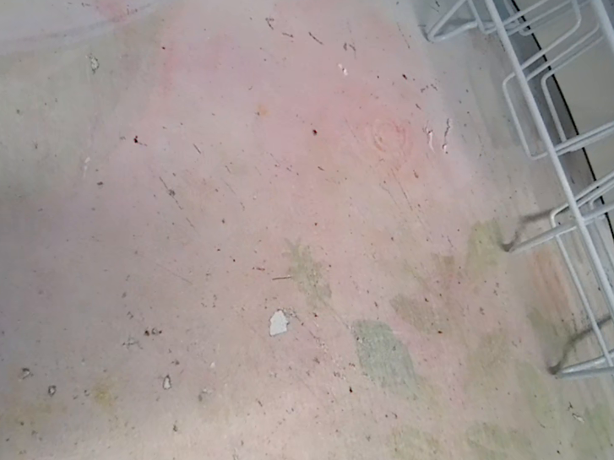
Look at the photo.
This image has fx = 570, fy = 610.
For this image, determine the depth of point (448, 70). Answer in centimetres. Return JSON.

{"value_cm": 40.8}

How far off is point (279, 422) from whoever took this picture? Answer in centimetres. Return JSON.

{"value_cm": 24.9}

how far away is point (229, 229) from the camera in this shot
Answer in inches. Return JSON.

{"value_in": 10.5}

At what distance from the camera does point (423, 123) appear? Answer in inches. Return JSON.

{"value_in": 14.7}

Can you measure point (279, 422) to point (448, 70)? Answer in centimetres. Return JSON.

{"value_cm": 26.7}

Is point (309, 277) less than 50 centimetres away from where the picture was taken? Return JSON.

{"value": true}

